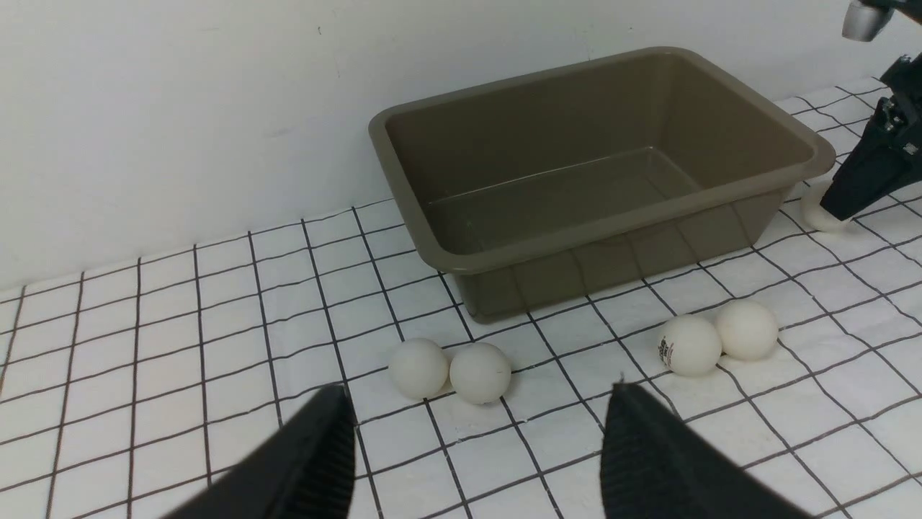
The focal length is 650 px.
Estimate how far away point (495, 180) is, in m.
0.610
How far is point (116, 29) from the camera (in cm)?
46.1
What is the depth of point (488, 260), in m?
0.408
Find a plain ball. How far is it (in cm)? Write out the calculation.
Location: (481, 370)
Opposite edges: (455, 392), (505, 356)
Size in pixels = √((505 - 455)² + (392 - 356)²) = 62 px
Physical size ≈ 4.0 cm
Distance = focal length · physical size / size in pixels = 650 · 4.0 / 62 = 41.9 cm
